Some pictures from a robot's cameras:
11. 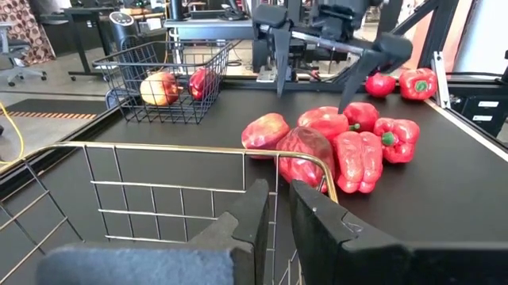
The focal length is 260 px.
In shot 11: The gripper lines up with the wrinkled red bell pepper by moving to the right.
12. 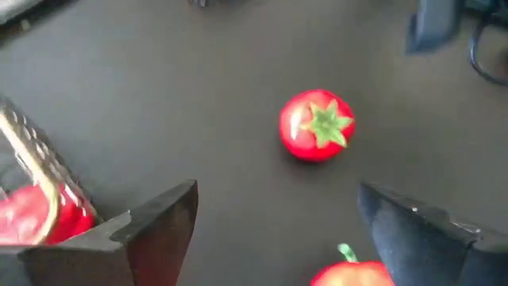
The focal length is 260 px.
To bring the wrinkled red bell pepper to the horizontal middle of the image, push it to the right.
